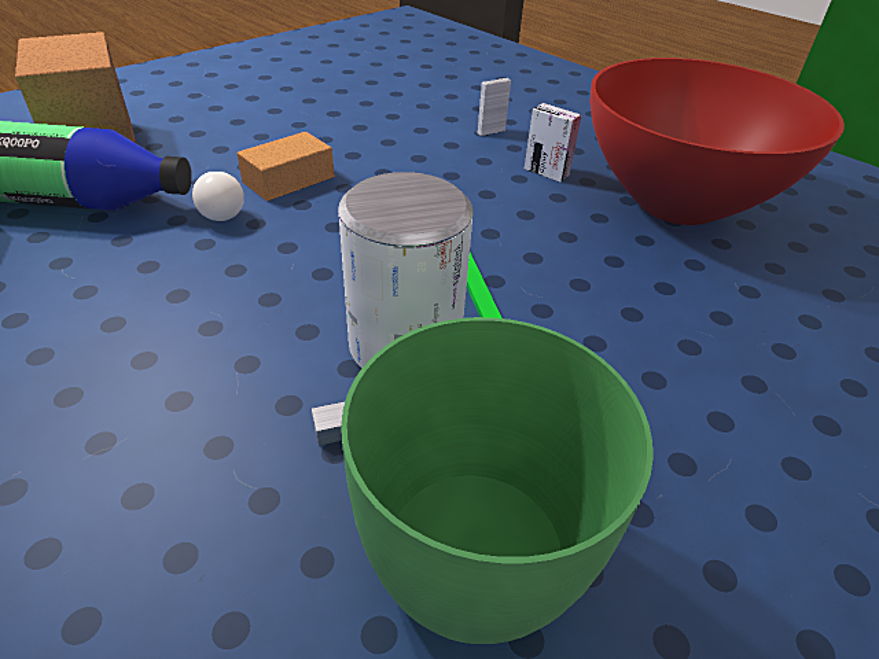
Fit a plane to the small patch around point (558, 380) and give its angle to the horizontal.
88°.

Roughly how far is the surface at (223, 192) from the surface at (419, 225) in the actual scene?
23.9 cm.

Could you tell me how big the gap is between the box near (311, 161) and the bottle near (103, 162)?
4.5 cm.

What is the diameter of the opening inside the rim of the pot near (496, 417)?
11.3 cm.

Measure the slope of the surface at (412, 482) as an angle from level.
70°.

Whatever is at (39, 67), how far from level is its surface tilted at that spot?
2°.

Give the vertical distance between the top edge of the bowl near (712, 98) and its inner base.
9.4 cm.

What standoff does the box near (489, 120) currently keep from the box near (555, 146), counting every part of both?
7.3 cm.

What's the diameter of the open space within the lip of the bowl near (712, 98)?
19.0 cm.

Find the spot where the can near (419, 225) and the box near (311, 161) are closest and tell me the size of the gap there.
18.3 cm.

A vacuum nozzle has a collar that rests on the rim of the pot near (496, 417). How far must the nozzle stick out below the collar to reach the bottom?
10.0 cm.

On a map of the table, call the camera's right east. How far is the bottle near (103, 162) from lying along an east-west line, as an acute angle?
5°.

